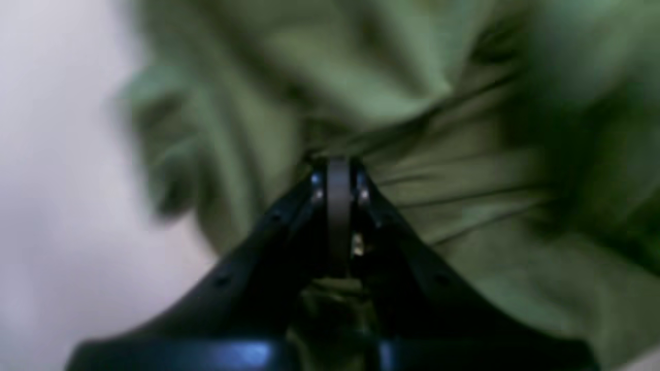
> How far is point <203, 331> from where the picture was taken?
5.1 centimeters.
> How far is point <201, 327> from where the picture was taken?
5.2 centimeters.
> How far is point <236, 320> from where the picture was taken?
5.6 centimeters.
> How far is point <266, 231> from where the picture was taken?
8.0 centimeters.
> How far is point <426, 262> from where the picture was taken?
6.8 centimeters.
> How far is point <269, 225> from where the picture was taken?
8.3 centimeters.
